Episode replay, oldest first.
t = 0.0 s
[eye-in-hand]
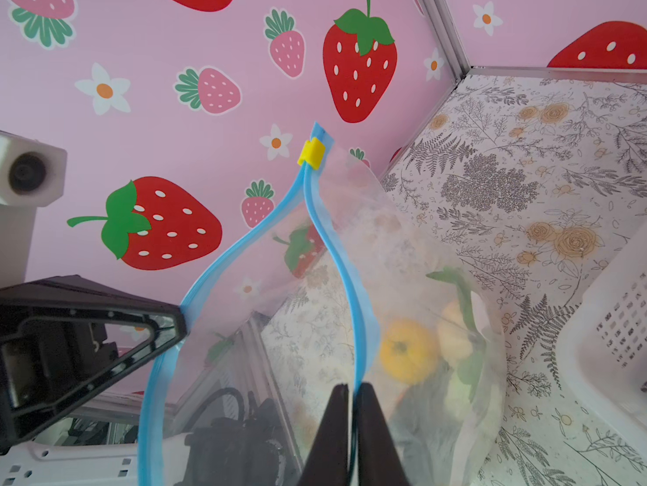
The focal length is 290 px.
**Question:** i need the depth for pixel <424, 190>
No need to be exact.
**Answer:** Roughly 54 cm.

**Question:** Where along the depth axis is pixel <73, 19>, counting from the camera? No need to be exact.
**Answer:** Roughly 42 cm.

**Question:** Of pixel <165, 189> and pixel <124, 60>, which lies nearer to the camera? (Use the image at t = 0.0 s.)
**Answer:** Pixel <124, 60>.

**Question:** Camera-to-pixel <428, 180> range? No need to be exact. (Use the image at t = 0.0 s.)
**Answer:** Roughly 55 cm.

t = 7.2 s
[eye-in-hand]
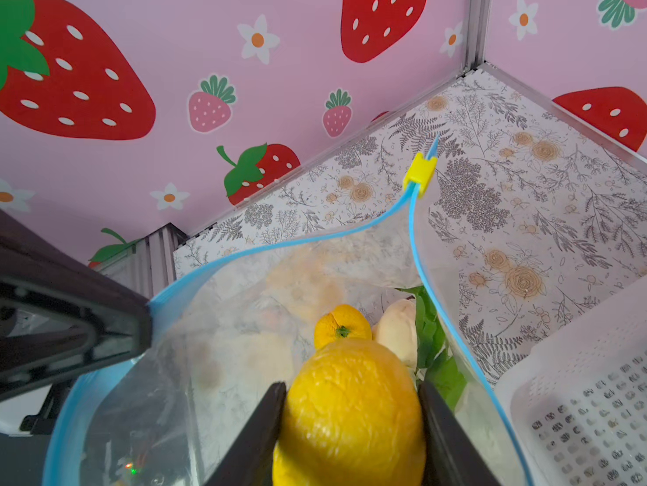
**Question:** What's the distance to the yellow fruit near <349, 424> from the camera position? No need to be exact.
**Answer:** Roughly 7 cm.

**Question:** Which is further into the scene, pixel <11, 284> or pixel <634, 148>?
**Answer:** Pixel <634, 148>.

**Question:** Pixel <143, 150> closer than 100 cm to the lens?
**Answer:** Yes.

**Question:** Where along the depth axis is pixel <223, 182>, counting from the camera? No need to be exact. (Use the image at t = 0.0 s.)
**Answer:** Roughly 58 cm.

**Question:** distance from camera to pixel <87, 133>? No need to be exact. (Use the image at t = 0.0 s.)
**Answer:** Roughly 48 cm.

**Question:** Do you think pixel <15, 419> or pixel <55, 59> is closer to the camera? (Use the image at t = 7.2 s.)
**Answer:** Pixel <15, 419>.

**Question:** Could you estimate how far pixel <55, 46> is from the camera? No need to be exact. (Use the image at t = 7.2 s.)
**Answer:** Roughly 39 cm.

